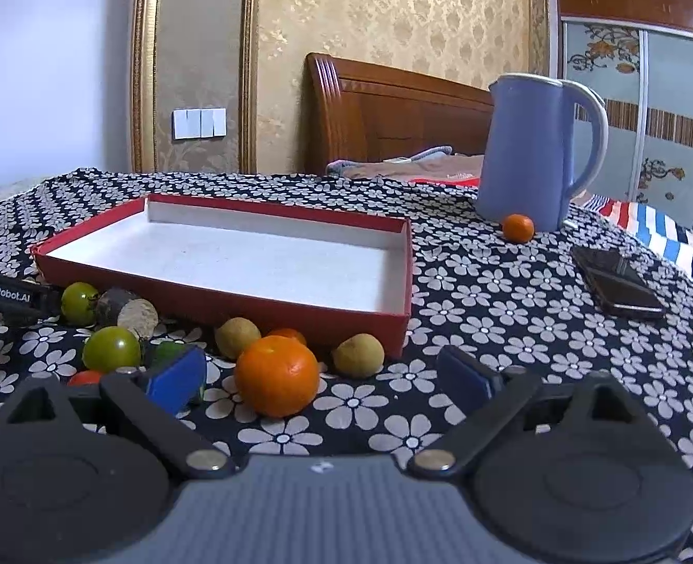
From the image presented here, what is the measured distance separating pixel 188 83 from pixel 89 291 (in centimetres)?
100.7

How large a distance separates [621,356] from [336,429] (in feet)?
0.754

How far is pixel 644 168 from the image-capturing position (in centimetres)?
253.9

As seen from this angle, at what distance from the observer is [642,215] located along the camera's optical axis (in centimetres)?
156.2

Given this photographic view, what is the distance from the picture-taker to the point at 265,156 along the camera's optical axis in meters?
1.301

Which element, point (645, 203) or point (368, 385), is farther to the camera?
point (645, 203)

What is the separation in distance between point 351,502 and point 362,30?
67.07 inches

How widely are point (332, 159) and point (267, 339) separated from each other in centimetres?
121.6

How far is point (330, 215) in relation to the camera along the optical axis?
16.04 inches

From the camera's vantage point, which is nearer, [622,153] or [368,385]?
[368,385]

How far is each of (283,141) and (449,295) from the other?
1.170 meters

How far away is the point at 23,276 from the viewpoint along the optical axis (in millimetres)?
288

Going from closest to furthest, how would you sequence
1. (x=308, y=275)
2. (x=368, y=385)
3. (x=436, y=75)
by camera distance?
(x=368, y=385) < (x=308, y=275) < (x=436, y=75)

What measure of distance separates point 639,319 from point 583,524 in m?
0.360

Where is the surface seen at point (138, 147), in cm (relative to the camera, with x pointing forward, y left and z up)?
(96.3, 60.0, 38.4)

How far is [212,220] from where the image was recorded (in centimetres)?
42.8

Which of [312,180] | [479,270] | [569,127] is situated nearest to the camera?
[479,270]

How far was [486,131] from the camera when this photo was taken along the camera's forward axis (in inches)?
78.72

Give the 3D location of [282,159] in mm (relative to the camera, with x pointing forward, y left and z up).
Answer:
(1355, 230, 443)

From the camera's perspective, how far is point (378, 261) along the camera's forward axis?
0.378 meters

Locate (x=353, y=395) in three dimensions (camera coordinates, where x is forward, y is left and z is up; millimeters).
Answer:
(206, -4, -62)

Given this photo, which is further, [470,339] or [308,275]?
[308,275]

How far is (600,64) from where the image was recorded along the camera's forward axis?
8.353 feet
